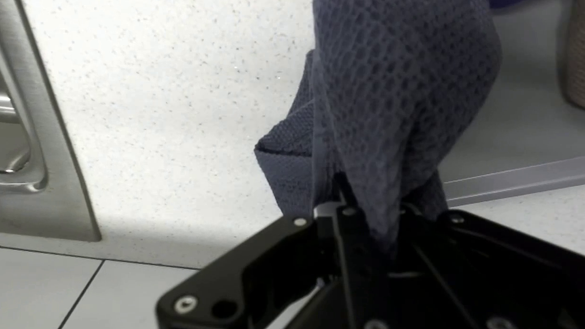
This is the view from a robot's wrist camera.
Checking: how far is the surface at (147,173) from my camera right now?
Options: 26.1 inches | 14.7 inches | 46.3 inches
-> 14.7 inches
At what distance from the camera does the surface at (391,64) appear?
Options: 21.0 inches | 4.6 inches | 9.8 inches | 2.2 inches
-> 4.6 inches
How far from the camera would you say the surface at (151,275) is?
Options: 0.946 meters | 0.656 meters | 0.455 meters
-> 0.455 meters
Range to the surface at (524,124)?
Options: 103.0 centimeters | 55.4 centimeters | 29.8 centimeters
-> 29.8 centimeters
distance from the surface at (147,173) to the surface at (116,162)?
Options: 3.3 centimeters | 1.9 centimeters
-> 3.3 centimeters
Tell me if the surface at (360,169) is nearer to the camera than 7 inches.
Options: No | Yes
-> Yes
